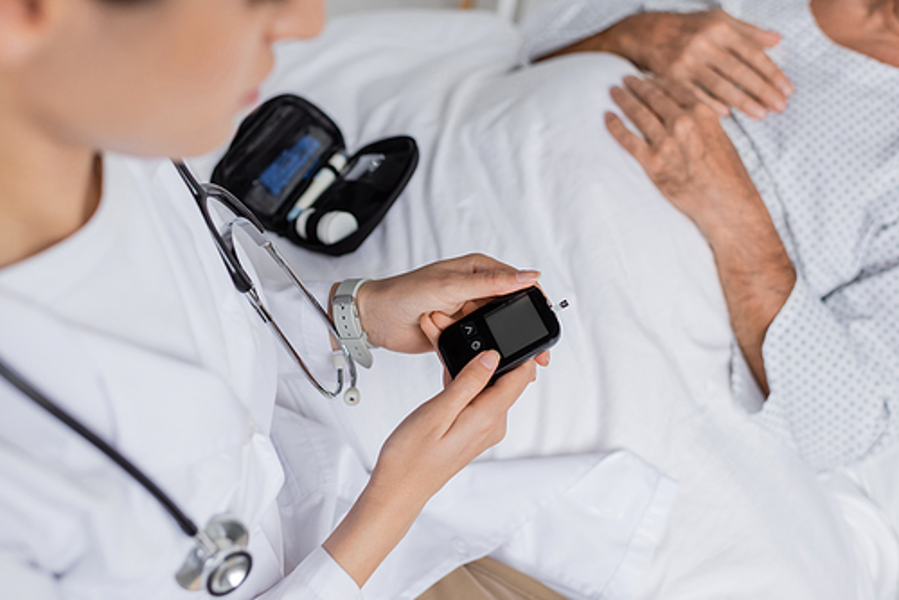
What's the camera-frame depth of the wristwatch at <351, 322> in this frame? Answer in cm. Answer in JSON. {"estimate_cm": 59.0}
